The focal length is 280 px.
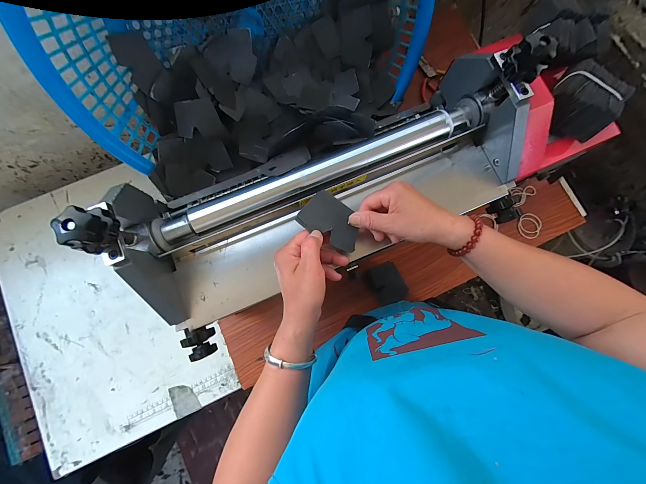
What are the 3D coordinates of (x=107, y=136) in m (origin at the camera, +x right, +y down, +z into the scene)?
(-0.315, -0.154, 0.403)

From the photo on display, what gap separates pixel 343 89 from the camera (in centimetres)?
50.4

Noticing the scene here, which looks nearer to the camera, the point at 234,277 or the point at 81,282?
the point at 234,277

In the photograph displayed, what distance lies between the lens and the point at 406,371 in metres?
0.203

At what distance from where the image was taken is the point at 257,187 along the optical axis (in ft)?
1.224

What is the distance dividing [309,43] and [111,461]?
875 millimetres

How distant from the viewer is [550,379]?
0.179 m

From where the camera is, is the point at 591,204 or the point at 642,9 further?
the point at 591,204

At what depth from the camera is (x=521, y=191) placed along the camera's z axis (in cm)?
62.1

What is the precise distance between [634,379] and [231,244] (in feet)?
1.320

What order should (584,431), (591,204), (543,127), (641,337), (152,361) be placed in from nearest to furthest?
(584,431), (641,337), (543,127), (152,361), (591,204)

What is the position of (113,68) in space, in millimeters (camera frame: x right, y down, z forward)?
(-316, -261, 415)

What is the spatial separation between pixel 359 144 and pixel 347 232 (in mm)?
129

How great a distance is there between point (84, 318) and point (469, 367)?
68.6 centimetres

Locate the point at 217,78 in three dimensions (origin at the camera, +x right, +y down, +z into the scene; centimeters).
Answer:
(-18.0, -28.0, 47.3)

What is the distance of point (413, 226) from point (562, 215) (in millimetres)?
522

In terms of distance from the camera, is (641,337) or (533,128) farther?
(533,128)

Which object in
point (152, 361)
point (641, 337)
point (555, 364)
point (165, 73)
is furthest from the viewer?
point (152, 361)

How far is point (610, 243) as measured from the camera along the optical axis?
95.8 cm

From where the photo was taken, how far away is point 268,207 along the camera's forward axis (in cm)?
38.6

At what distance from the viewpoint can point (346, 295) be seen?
21.73 inches

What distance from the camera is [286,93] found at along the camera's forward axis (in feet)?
1.668

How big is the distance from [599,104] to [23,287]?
104.7 centimetres
